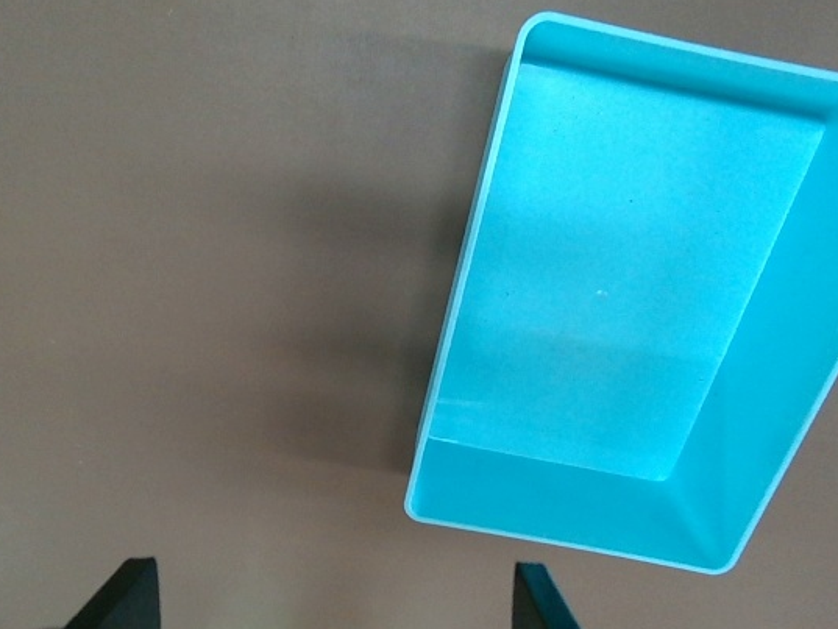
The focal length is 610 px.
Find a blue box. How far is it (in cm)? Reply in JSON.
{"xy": [660, 308], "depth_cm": 46.4}
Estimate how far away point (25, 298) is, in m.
0.485
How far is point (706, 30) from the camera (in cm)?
39.1
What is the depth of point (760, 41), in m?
0.392
